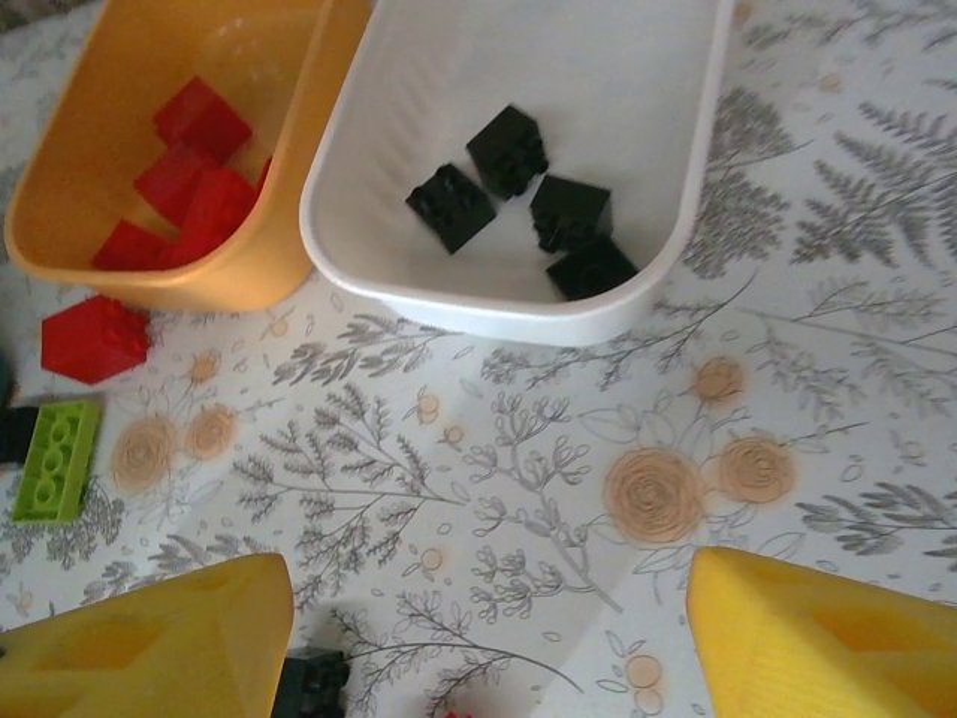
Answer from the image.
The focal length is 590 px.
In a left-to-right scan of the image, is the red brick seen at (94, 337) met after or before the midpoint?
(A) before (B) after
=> A
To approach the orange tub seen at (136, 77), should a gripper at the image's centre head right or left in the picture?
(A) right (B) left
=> B
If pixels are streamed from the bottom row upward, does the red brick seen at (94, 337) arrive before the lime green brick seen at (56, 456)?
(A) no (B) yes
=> A
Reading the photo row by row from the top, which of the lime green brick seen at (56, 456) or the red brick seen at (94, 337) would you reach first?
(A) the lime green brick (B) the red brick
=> B
